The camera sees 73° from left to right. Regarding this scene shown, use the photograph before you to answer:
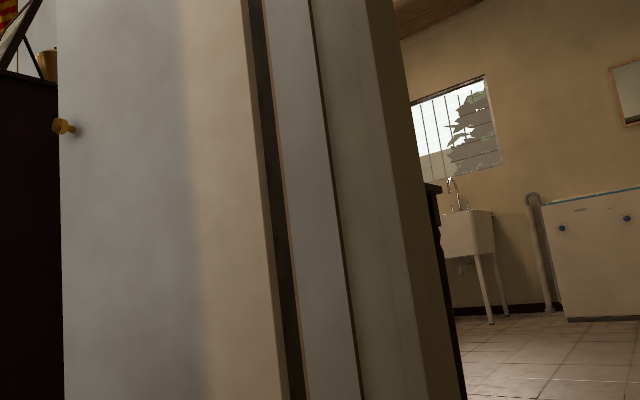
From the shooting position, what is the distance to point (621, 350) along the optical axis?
1.985 meters

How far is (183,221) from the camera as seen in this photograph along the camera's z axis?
40.18 inches

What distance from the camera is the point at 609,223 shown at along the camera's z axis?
8.999 feet

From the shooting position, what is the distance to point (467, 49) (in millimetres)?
3987

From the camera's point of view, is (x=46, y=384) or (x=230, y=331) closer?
(x=230, y=331)

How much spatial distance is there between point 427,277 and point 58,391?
106.6 centimetres

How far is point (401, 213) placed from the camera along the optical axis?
30.89 inches

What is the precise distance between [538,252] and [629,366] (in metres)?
1.820

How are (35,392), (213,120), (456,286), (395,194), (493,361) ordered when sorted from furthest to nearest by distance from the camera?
(456,286), (493,361), (35,392), (213,120), (395,194)

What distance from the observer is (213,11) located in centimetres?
105.3

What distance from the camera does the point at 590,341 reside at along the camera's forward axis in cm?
224.3

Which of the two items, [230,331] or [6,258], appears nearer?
[230,331]

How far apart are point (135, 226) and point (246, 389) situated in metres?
0.487

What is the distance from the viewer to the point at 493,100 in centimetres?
381.4

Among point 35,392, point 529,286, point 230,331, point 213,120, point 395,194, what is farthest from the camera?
point 529,286

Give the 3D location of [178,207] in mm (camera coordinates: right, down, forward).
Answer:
(-339, 18, 1031)

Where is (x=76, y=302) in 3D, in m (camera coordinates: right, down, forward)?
(-0.644, 0.271, 1.140)

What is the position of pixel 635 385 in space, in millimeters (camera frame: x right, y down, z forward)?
(1096, 644, 1497)

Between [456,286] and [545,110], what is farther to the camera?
[456,286]

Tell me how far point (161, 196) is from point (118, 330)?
35.0 centimetres

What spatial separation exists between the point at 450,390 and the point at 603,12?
3.682m

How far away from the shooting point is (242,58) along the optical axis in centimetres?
100.1

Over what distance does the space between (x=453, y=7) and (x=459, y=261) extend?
2.319 meters
